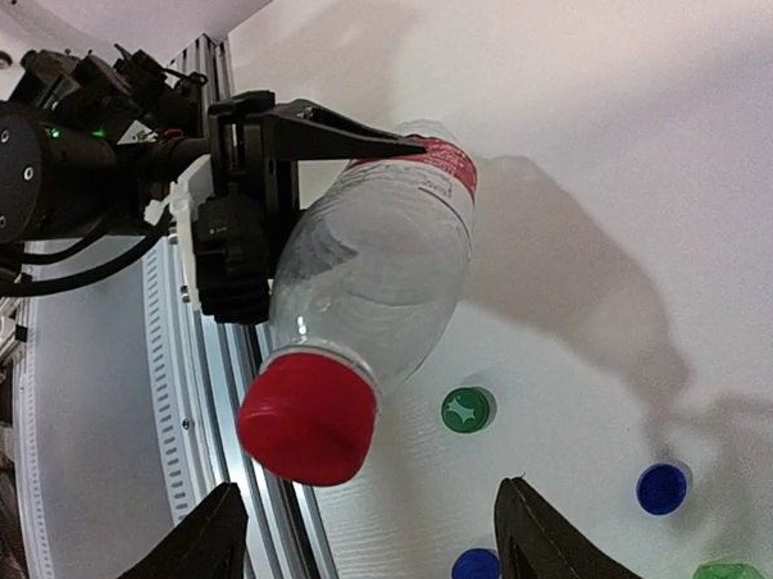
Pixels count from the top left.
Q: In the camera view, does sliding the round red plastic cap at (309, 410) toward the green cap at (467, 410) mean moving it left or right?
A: right
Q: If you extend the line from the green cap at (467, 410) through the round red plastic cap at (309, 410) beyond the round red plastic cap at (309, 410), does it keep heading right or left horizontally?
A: left
